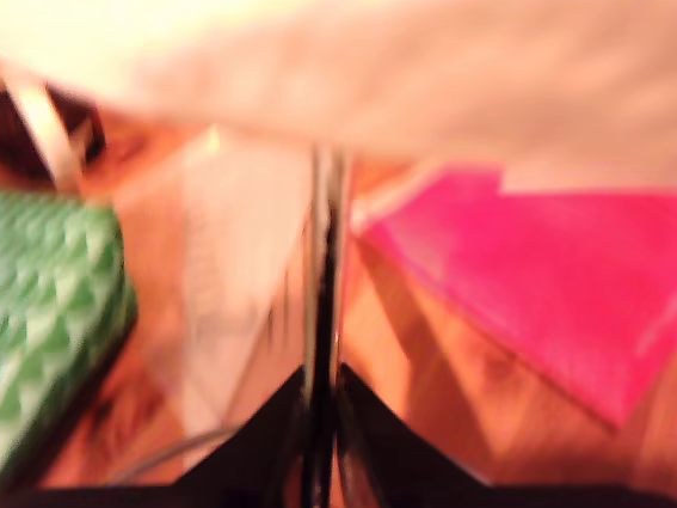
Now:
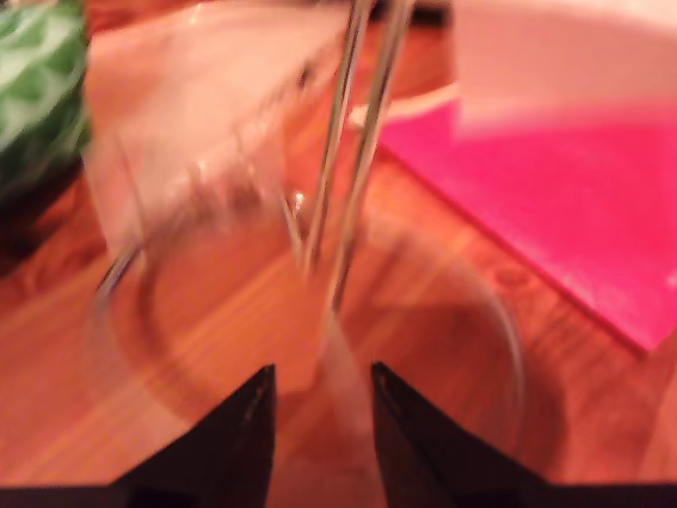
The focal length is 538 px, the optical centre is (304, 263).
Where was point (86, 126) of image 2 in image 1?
[130, 296]
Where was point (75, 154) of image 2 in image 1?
[125, 320]
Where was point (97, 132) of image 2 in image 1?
[138, 284]
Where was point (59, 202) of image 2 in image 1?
[119, 362]
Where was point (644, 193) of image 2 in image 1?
[618, 253]
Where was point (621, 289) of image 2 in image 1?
[595, 365]
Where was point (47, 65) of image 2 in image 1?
[93, 271]
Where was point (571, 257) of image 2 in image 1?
[549, 338]
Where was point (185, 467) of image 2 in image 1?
on the gripper
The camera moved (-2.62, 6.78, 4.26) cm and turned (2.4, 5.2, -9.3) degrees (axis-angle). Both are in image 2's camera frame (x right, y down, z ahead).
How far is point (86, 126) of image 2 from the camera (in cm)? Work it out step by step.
Same point in image 1: (130, 296)
Lens distortion: small
With the camera's turn undone = (130, 296) rotated by (-2.4, -5.2, 9.3) degrees = (69, 286)
Disparity in y = 286 - 126 = 160 px
Pixels from centre = 286 - 263 = 23 px
Depth = (focal length * move down - pixels from centre * move ahead) / disparity = (538 * 6.78 - 23 * 4.26) / 160 = (3647.64 - 97.98) / 160 = 3549.66 / 160 = 22.2 cm
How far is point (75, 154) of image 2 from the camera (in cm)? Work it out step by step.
Same point in image 1: (125, 320)
Lens distortion: small
With the camera's turn undone = (125, 320) rotated by (-2.4, -5.2, 9.3) degrees = (59, 310)
Disparity in y = 310 - 154 = 156 px
Pixels from centre = 310 - 263 = 47 px
Depth = (focal length * move down - pixels from centre * move ahead) / disparity = (538 * 6.78 - 47 * 4.26) / 156 = (3647.64 - 200.22) / 156 = 3447.42 / 156 = 22.1 cm
